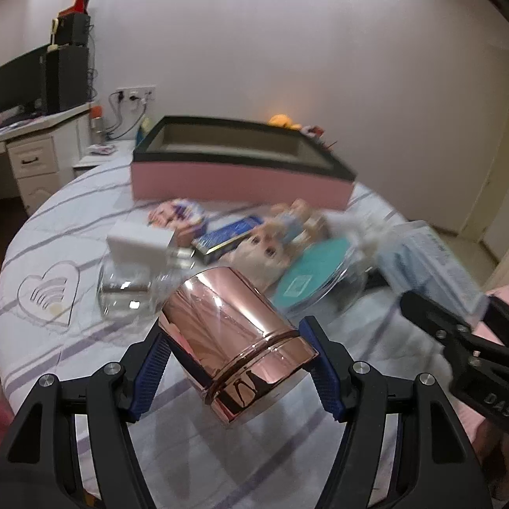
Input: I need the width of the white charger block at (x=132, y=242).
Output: That'd be about 2.9 cm.
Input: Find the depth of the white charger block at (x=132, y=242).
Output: 15.9 cm from the camera.
